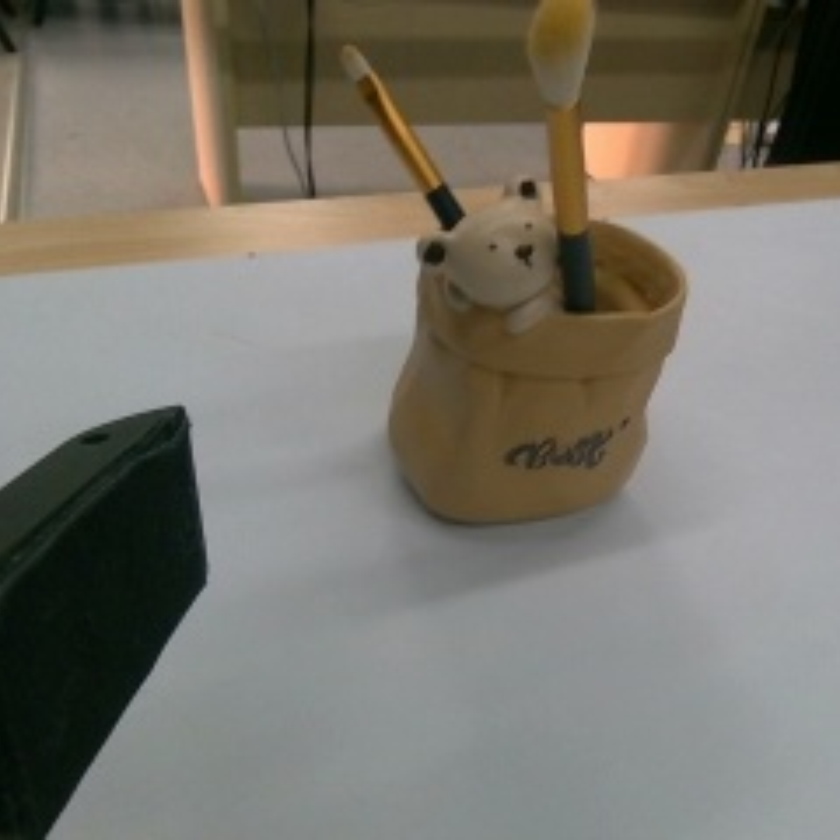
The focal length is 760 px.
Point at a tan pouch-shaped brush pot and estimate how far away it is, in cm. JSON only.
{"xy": [519, 407], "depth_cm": 21.0}
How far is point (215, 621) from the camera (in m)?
0.20
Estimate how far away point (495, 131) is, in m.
2.58
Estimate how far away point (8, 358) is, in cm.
27.7
